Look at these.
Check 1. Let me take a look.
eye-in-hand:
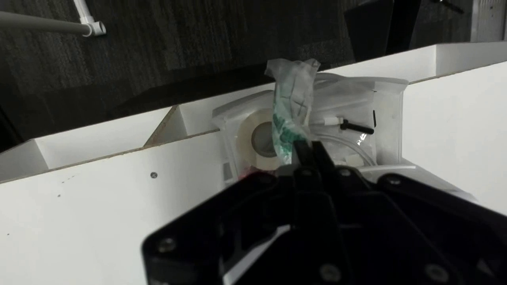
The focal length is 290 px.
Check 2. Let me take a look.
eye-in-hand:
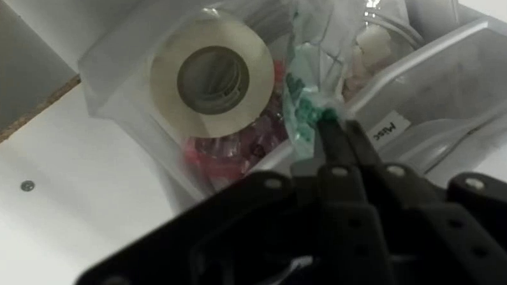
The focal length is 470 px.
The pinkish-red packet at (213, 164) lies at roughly 24 cm from the camera.
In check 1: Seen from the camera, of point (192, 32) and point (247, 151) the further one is point (192, 32).
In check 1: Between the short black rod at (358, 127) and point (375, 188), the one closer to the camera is point (375, 188).
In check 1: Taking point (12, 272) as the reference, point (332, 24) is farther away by 73 cm.
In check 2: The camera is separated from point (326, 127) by 16 cm.
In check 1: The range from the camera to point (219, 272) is 9 cm.
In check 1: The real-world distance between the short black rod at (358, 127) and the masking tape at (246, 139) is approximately 11 cm.
